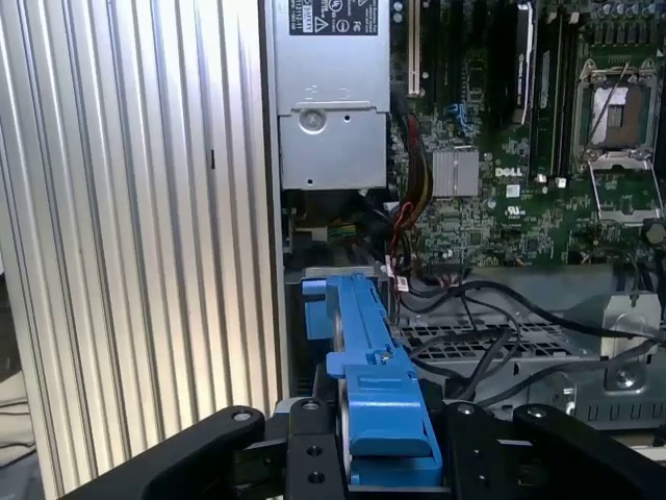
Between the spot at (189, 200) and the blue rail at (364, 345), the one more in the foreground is the blue rail at (364, 345).
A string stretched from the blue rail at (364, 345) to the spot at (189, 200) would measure 32.8cm.
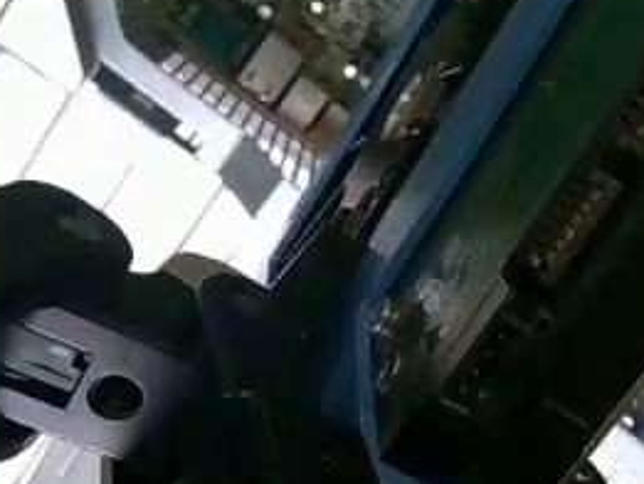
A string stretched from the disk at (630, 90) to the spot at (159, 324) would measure 5.7cm.
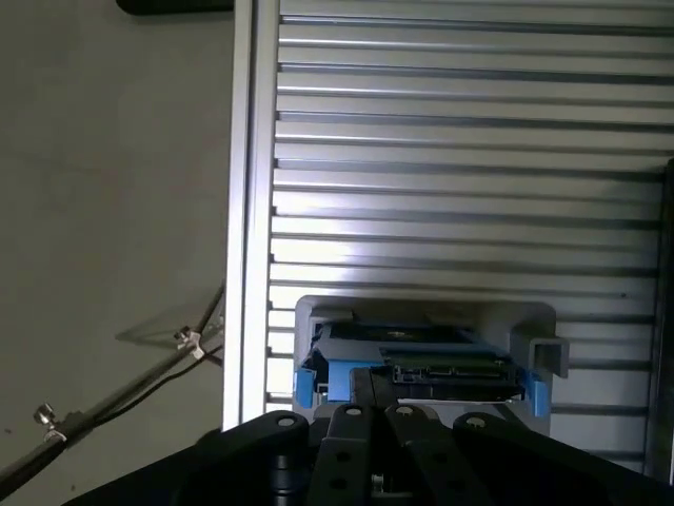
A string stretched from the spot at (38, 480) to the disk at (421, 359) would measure 151.0cm.
